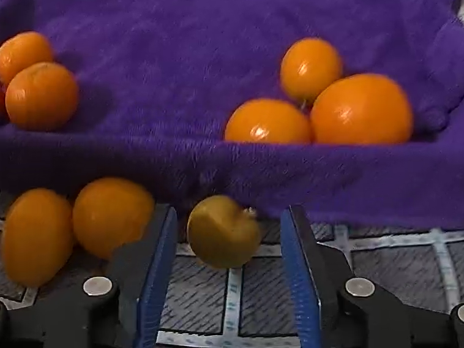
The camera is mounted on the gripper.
1. Can the hand, opened 1.5 cm, get around the yellowish fruit @ x=223, y=231?
1. No 2. Yes
1
2. When you look at this picture and think about how far things are from the camera, which would you say is nearer, the towel @ x=168, y=38 or the yellowish fruit @ x=223, y=231?
1. the towel 2. the yellowish fruit
2
